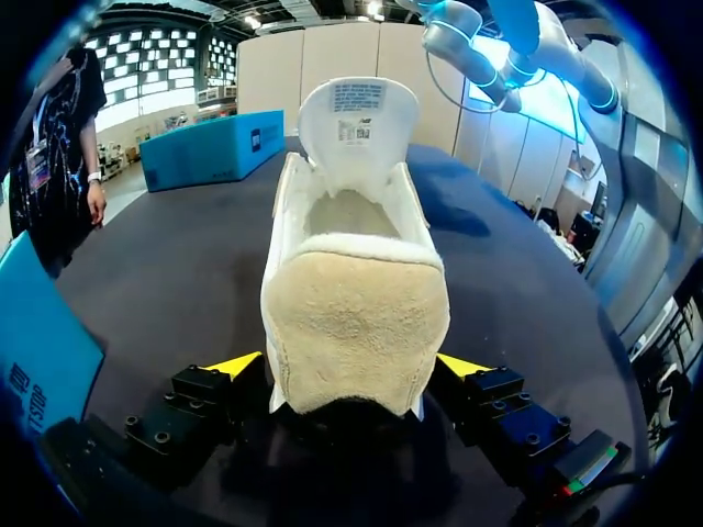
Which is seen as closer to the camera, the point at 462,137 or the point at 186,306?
the point at 186,306

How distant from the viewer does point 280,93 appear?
6.143 ft

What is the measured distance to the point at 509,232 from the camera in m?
0.33

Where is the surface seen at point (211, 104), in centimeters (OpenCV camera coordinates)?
(-247.0, -294.1, 282.1)

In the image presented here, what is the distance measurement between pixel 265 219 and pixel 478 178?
1.992 ft

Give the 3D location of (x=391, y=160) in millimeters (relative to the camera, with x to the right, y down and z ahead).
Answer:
(31, -81, 158)

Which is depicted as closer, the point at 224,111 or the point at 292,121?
the point at 292,121

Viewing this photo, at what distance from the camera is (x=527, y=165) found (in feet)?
5.87

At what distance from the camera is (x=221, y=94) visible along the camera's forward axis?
275.0cm

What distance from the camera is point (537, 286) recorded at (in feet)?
0.74

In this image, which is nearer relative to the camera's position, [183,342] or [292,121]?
[183,342]

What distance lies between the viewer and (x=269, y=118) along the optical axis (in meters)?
0.51

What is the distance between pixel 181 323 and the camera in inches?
6.33

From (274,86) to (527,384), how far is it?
2816 millimetres

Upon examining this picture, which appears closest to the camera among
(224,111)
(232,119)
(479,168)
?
(232,119)

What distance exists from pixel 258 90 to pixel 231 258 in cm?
268.1

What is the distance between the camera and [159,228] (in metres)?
0.28

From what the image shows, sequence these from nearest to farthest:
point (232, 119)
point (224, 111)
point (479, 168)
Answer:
point (232, 119) < point (479, 168) < point (224, 111)

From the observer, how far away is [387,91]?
0.11 metres

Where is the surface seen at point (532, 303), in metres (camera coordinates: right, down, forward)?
(0.209, 0.039, 0.203)

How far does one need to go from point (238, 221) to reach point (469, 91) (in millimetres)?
2096

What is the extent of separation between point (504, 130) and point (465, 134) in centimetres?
49.5
